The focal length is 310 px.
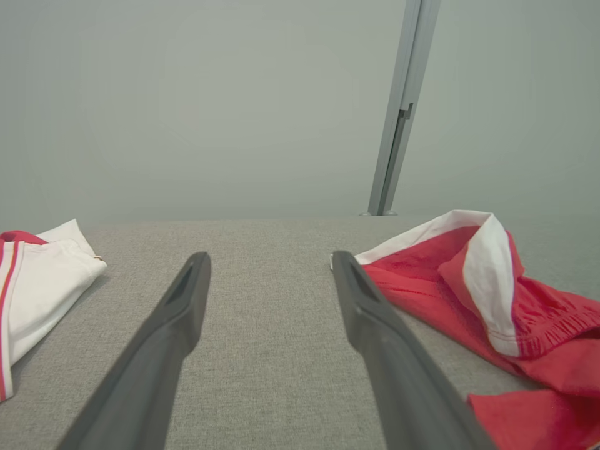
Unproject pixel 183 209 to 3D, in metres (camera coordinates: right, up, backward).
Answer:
(-0.280, 0.038, -0.723)

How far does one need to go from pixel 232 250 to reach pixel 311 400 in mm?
205

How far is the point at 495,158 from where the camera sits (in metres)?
0.79

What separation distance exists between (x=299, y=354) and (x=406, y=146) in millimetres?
645

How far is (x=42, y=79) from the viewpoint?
1.825ft

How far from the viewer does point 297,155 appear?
711 millimetres

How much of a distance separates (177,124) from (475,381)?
0.66 m

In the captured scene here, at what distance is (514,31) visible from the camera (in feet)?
2.18

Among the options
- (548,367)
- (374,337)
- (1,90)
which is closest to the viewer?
(374,337)

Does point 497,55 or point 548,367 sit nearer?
point 548,367

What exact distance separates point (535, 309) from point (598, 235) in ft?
1.25

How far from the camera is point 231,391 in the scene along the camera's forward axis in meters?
0.20

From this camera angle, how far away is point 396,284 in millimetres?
284

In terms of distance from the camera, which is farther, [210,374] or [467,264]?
[467,264]

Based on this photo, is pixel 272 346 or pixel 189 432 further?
pixel 272 346

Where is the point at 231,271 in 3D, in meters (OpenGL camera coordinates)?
(-0.073, -0.050, -0.321)

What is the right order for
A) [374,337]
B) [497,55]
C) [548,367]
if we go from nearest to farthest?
[374,337], [548,367], [497,55]

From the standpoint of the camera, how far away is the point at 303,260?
0.35m

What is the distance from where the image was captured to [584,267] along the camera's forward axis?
0.39 metres

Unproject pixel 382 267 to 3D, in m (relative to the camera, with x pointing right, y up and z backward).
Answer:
(0.084, -0.044, -0.317)

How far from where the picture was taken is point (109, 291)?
11.09 inches

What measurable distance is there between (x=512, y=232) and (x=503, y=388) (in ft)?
1.04

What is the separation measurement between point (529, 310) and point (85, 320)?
14.56 inches
